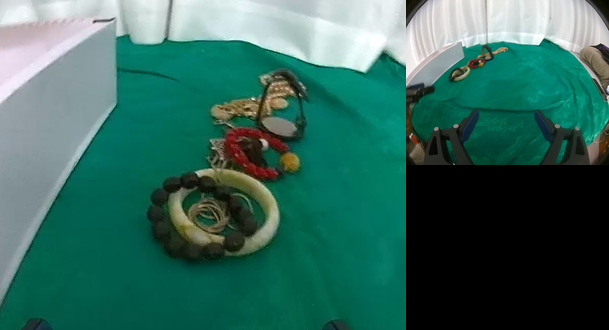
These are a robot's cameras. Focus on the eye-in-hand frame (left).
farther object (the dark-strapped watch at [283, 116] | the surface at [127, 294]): The dark-strapped watch at [283, 116]
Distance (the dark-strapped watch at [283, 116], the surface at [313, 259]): 19.8 cm
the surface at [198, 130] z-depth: 30.7 cm
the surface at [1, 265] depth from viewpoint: 14.6 cm
